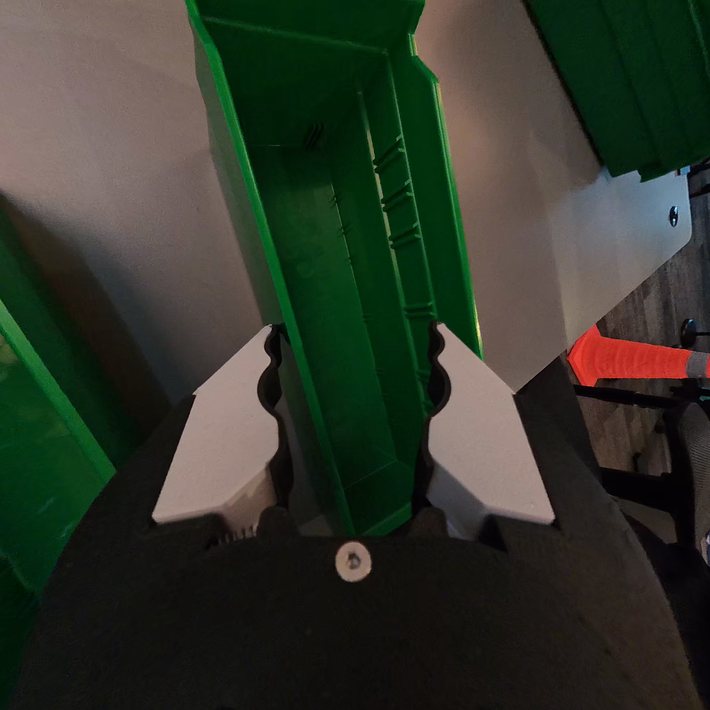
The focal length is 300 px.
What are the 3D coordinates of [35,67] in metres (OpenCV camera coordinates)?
(-0.162, -0.146, 0.151)

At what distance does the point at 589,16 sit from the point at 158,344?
0.467m

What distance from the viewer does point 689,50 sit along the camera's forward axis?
0.256m

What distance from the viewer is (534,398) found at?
39.4 cm

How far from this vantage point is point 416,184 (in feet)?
0.545

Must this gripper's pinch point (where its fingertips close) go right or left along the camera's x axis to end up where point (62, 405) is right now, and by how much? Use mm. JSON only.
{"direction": "left", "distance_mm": 85}

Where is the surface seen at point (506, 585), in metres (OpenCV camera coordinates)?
(0.024, 0.036, 0.046)

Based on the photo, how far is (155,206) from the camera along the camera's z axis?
178 millimetres

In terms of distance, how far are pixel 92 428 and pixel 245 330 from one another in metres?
0.119

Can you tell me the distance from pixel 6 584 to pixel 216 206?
0.763ft

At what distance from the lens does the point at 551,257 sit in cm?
36.5

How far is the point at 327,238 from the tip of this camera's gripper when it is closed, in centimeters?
10.3

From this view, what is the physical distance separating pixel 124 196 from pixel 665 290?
3.170m

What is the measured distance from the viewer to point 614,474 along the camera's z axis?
20.06 inches

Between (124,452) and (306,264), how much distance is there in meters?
0.155

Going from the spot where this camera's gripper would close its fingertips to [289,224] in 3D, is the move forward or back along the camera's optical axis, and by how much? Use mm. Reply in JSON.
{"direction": "forward", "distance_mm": 58}

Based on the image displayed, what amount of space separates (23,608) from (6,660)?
0.024m

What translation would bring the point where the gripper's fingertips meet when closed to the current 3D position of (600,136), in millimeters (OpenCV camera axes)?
(285, -239, 195)

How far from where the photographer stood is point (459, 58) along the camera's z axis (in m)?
0.280

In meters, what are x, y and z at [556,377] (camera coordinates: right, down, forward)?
(0.287, 0.032, 0.425)

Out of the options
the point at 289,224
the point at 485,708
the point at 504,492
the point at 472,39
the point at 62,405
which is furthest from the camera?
the point at 472,39

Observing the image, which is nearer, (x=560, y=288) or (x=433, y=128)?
(x=433, y=128)

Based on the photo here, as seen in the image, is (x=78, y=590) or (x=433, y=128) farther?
(x=433, y=128)

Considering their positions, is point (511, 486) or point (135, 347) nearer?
point (511, 486)

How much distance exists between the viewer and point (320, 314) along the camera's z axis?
225mm

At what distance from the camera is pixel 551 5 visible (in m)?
0.289

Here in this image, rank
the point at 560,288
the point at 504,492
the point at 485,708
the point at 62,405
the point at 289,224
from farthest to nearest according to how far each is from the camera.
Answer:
the point at 560,288
the point at 289,224
the point at 62,405
the point at 504,492
the point at 485,708
